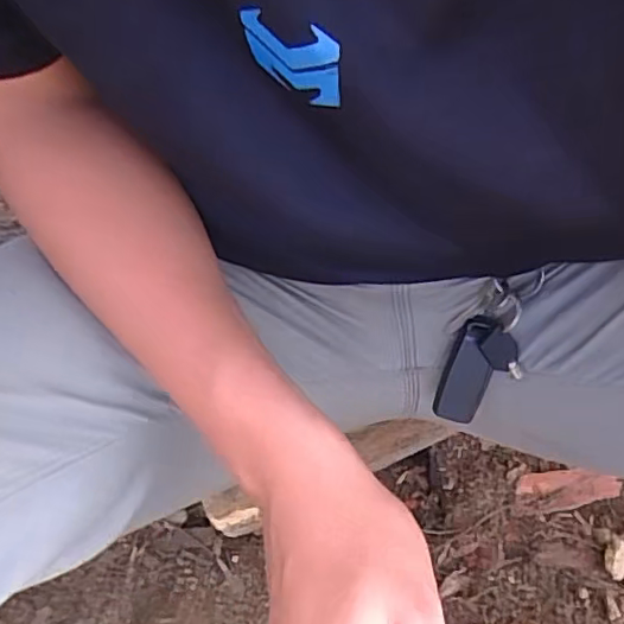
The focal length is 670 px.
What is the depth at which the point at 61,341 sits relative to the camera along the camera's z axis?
0.349m

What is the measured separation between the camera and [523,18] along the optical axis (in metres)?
0.198

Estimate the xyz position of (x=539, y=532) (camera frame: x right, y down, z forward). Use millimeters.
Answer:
(229, 222, 672)

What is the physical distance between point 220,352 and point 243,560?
42.9cm

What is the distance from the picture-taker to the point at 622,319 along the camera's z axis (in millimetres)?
380

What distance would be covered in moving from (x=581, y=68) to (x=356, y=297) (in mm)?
245

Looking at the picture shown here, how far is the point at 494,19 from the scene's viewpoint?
20.3 centimetres

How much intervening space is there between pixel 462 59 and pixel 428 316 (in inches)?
9.10

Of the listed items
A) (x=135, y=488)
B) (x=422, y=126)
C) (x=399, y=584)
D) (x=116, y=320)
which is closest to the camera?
(x=422, y=126)

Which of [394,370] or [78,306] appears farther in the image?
[394,370]

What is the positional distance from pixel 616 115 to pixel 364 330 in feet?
0.820

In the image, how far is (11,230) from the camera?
87.6 cm

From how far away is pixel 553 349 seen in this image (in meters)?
0.410

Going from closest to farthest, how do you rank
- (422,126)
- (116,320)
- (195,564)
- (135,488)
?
(422,126) < (116,320) < (135,488) < (195,564)

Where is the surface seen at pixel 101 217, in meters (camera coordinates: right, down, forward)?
(-0.103, -0.046, 0.327)

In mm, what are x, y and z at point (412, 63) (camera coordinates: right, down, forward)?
(33, -83, 223)

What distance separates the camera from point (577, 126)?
21.2 cm

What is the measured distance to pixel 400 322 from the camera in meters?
0.431

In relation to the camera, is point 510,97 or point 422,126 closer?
point 510,97

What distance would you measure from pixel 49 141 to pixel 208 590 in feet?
1.599

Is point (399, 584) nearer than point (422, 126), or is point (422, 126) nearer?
point (422, 126)

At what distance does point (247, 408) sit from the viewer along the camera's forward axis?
0.305 metres
